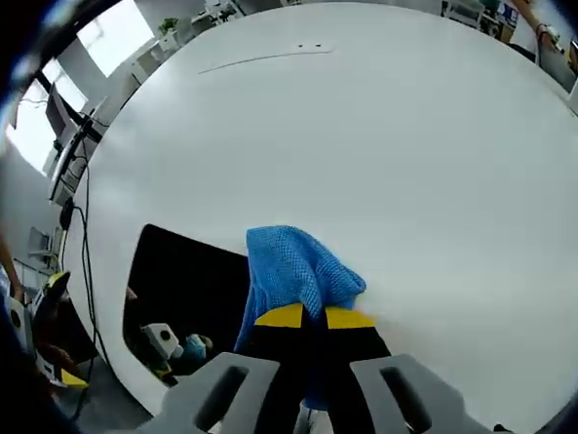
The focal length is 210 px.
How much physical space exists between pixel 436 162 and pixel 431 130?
0.044 m

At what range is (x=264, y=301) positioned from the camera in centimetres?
12.0

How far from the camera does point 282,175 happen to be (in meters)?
0.179

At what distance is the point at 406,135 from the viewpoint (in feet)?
0.543

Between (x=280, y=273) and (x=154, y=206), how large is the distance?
189mm

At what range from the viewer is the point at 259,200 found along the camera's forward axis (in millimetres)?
175

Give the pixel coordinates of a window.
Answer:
[115,35]

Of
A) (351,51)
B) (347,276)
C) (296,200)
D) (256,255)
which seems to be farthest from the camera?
(351,51)

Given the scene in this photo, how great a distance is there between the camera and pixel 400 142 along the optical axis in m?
0.164

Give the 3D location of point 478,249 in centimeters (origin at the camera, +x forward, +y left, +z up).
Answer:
(11.2, -15.2, -2.7)

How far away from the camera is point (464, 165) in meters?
0.139

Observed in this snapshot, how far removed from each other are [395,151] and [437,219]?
7.2 cm

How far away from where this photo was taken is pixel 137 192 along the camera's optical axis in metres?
0.235

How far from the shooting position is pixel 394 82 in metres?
0.200

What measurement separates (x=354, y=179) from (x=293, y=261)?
0.287ft

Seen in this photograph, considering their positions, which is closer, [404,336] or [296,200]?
[404,336]

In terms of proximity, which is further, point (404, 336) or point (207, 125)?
point (207, 125)

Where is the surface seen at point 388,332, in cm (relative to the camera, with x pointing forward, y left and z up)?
(11.3, -6.7, -8.0)
